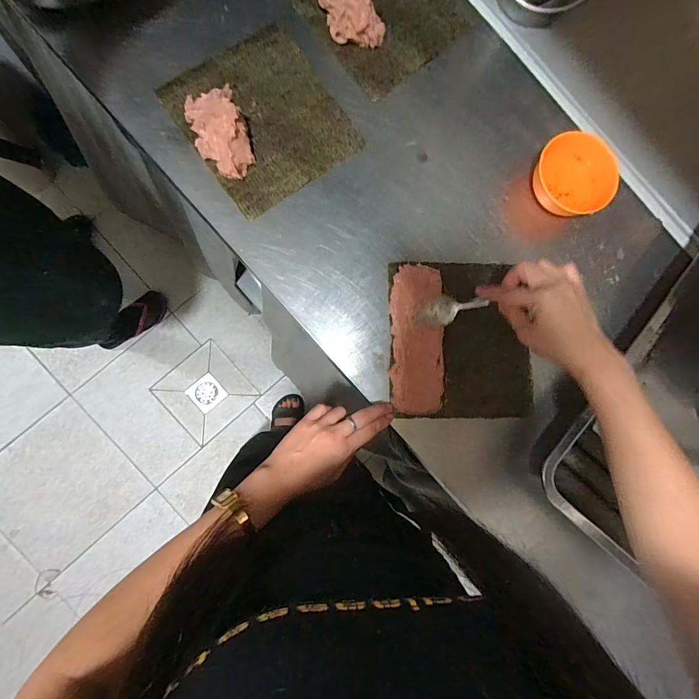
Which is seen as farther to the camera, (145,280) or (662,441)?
(145,280)

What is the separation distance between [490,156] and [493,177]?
0.097 feet

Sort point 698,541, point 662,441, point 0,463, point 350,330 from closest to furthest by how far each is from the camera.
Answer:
point 698,541 < point 662,441 < point 350,330 < point 0,463

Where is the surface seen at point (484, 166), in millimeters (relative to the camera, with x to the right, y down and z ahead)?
(182, -248, 530)

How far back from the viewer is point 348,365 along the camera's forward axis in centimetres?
47.2

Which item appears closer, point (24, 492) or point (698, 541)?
point (698, 541)

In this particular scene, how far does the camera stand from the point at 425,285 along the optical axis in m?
0.481

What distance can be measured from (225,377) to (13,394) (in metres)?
0.607

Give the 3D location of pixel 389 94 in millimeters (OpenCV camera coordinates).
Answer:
(53, -341, 522)

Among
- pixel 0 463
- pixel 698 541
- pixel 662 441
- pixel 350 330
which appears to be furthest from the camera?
pixel 0 463

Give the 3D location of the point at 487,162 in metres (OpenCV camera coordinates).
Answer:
(0.187, -0.254, 0.532)

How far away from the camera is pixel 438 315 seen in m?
0.455

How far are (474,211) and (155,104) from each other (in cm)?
42.3

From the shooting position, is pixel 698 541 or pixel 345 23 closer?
pixel 698 541

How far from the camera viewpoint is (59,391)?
3.699 ft

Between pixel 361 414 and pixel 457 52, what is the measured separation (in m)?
0.508

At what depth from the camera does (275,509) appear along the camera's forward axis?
0.375m

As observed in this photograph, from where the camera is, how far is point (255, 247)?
18.40 inches

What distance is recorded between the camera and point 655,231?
55.4 cm

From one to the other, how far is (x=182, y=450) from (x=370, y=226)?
99.8 centimetres

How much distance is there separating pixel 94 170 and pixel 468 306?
1057 millimetres

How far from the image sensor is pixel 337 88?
0.511 metres

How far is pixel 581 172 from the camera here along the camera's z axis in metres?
0.520
